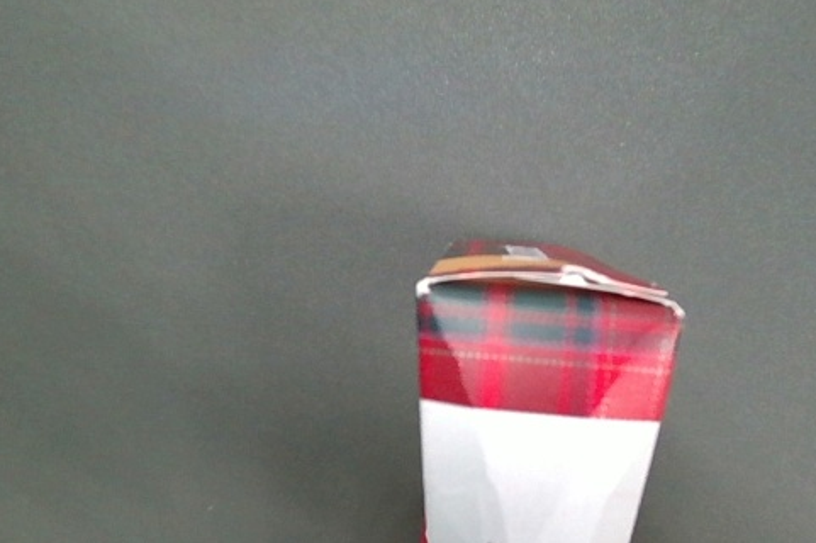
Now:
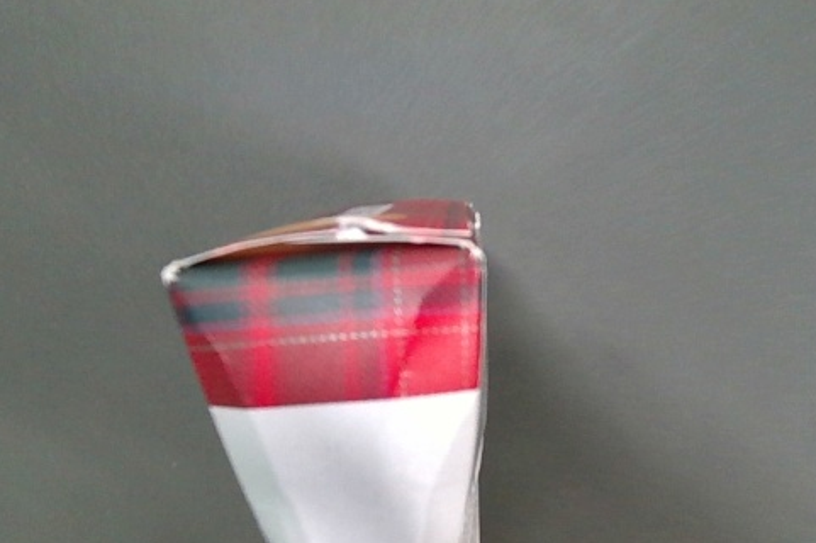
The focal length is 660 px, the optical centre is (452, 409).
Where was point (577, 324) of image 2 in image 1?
hidden
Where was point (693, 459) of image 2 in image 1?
[782, 497]
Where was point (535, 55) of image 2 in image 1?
[629, 71]
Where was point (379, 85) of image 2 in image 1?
[460, 100]
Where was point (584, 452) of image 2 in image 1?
[666, 491]
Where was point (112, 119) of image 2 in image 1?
[165, 132]
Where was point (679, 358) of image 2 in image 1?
[771, 391]
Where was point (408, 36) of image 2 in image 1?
[493, 49]
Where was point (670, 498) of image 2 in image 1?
[757, 539]
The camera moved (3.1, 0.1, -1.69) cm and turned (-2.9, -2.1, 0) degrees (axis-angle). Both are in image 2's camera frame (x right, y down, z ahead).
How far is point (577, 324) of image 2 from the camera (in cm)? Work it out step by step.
Same point in image 1: hidden, so can't triangulate
Estimated depth ≈ 21.1 cm
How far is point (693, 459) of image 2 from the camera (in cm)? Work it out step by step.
Same point in image 1: (782, 497)
Lens distortion: small
Without the rotation = (782, 497) rotated by (2.9, 2.1, 0) degrees = (811, 465)
Parallax in x = 811 − 693 = 118 px
Pixels from centre = 811 − 452 = 359 px
Depth = (focal length × move right − pixels from centre × move ahead) ÷ parallax = (660 × 3.1 − 359 × (-1.69)) ÷ 118 = (2046 − (-606.71)) ÷ 118 = 2652.71 ÷ 118 = 22.5 cm
